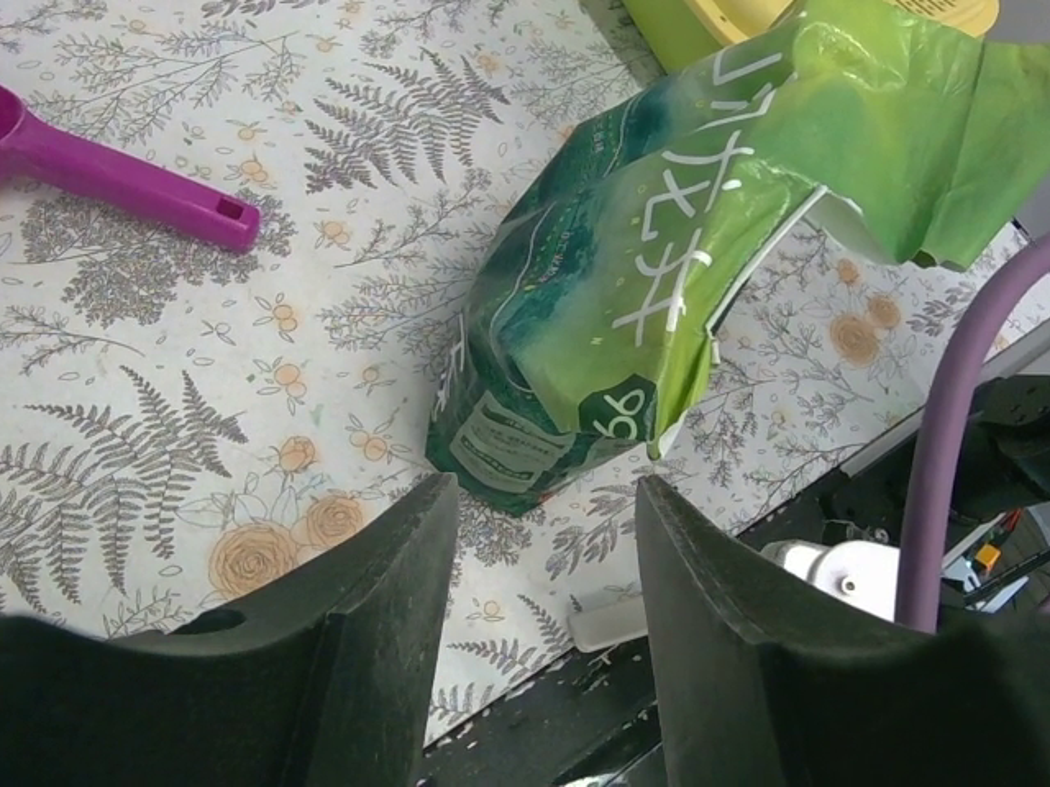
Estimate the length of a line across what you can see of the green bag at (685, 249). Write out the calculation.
Real span: about 29.1 cm
Edges: (435, 403), (1017, 46)
Span in pixels = sqrt((1017 - 435)^2 + (403 - 46)^2) = 683 px
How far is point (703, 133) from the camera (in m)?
0.266
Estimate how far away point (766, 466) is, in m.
0.435
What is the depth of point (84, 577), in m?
0.311
